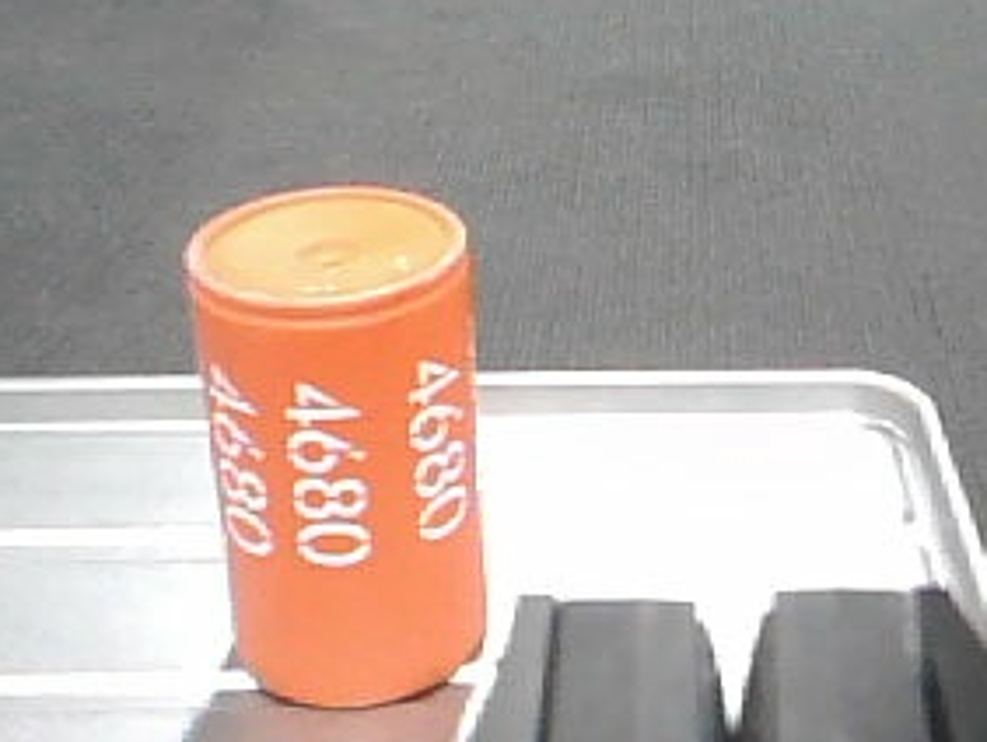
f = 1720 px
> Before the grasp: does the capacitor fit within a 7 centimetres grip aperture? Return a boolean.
true
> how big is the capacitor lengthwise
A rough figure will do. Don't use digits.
nine centimetres
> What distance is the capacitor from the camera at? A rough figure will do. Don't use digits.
twenty-eight centimetres
